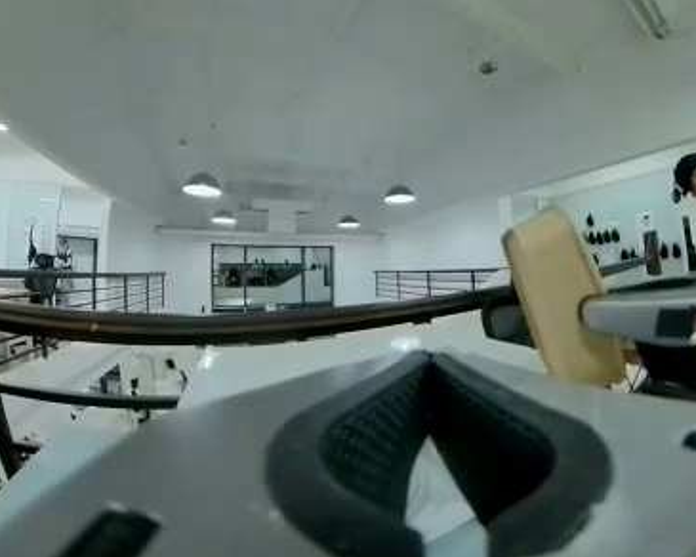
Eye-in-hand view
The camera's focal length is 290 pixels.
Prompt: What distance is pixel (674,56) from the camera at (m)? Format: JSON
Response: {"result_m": 1.085}

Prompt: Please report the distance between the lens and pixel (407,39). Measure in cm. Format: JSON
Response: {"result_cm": 235.5}

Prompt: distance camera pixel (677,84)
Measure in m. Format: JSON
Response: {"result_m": 1.189}

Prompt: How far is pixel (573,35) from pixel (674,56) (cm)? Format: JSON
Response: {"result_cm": 119.2}

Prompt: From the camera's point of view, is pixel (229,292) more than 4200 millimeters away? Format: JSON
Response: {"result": true}

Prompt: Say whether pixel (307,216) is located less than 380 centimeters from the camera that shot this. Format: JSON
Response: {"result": false}

